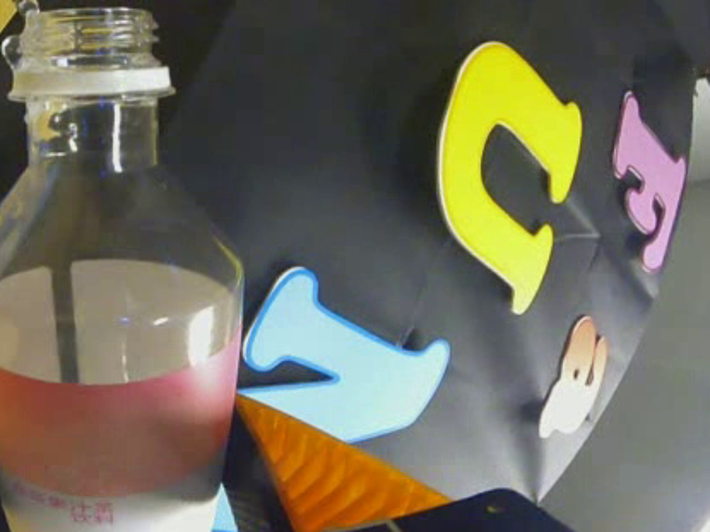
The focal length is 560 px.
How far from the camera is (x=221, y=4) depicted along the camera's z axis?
475 mm

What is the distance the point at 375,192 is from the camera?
585mm

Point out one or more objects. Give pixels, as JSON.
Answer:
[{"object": "water bottle", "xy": [100, 341]}]

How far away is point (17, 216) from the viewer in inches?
3.34

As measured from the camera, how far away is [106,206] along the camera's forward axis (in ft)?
0.291

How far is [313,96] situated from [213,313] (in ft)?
1.565

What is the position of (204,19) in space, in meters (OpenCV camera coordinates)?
(-0.133, -0.272, 0.467)

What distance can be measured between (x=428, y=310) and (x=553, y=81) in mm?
424

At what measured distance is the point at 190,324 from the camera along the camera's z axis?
95mm

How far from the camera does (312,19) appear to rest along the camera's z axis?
52.4 centimetres

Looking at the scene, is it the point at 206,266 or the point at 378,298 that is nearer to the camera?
the point at 206,266

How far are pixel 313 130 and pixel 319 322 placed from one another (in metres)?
0.222

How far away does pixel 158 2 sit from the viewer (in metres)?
0.443

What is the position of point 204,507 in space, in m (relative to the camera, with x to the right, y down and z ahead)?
(-0.031, 0.073, 0.128)

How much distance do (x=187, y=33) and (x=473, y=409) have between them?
0.684 metres

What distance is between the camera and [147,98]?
90 mm

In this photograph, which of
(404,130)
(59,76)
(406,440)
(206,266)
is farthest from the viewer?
(406,440)

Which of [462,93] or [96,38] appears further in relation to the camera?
[462,93]
